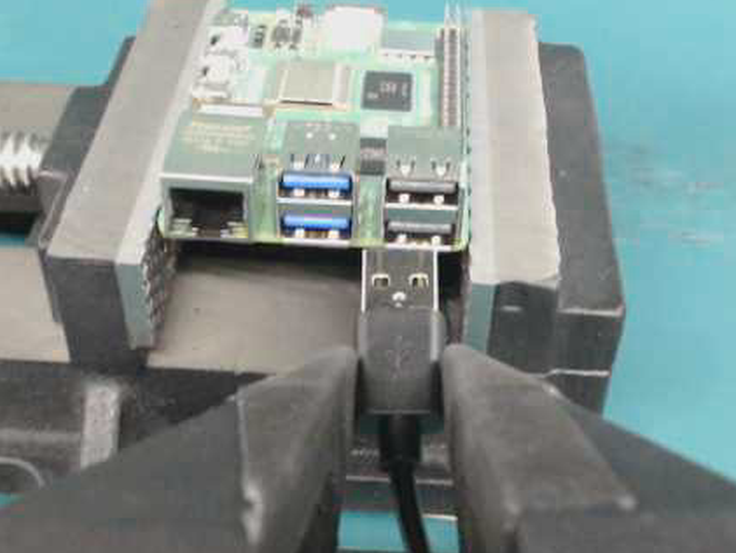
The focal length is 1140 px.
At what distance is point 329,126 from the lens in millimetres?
206

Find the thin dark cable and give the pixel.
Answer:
(425,552)

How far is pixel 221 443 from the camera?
0.341ft

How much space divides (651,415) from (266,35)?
0.12 meters

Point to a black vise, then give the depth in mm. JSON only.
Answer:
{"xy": [556, 237], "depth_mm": 208}

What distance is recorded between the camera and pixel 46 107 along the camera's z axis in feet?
0.93

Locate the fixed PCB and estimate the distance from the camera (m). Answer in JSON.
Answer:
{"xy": [320, 95], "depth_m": 0.239}

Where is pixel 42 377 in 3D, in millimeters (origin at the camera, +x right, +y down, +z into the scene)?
(-62, 19, 219)

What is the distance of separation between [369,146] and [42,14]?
0.19 metres

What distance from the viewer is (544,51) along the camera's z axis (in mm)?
274

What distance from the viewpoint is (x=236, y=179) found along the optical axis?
19.5cm

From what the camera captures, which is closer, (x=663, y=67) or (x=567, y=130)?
(x=567, y=130)

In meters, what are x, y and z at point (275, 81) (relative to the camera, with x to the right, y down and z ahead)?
(-0.020, -0.041, 0.244)

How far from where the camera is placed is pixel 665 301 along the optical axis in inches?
10.91

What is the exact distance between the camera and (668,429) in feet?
0.80

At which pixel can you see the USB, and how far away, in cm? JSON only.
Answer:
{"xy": [401, 322], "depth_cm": 16.7}

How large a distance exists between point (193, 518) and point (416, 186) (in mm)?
118

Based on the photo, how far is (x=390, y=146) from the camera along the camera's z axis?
20.1 cm

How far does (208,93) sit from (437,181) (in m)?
0.07

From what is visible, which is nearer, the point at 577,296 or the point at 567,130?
the point at 577,296

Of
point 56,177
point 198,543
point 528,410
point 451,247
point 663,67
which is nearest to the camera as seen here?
point 198,543
